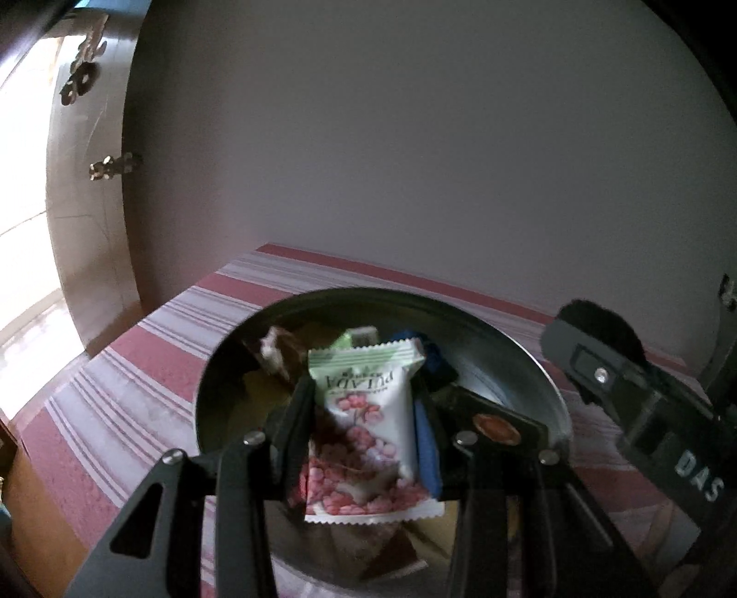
Prompt: Estimate depth: the surface at 445,360.
1) 9 inches 2) 3 inches 3) 1 inch 4) 5 inches
Response: 1

Prompt: Guess how far the metal tin seen at 521,364 is from the lens.
1) 2 inches 2) 8 inches 3) 5 inches 4) 3 inches
Response: 2

Prompt: What's farther from the viewpoint: the surface at 367,117 or the snack packet seen at 366,433?
1) the snack packet seen at 366,433 2) the surface at 367,117
Response: 2

